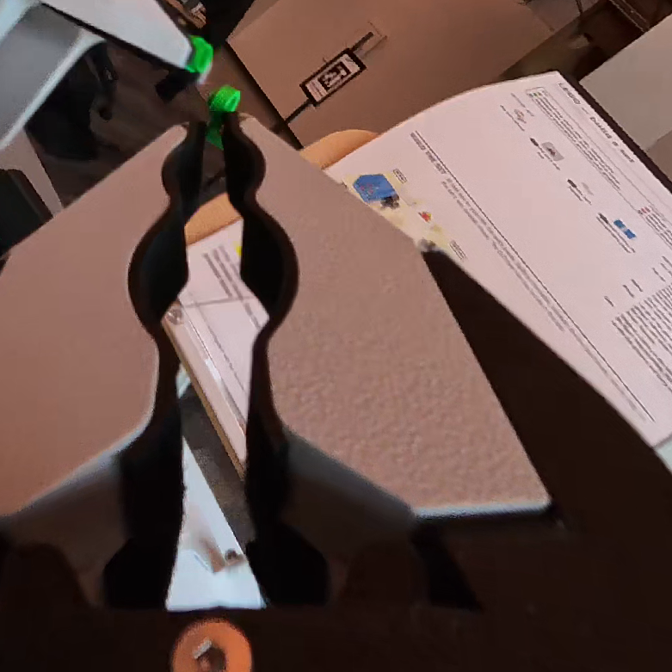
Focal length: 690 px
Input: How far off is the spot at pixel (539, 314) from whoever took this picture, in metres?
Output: Around 0.527 m.
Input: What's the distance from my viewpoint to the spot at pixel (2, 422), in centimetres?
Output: Close to 7.1 cm.
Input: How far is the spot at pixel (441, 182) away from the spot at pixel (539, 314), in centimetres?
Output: Straight line: 11.9 cm.
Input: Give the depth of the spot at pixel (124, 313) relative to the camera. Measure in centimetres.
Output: Estimated at 8.5 cm.
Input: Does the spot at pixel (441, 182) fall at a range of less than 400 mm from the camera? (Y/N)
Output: N.
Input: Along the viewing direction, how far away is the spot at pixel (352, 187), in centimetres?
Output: Depth: 54.8 cm.
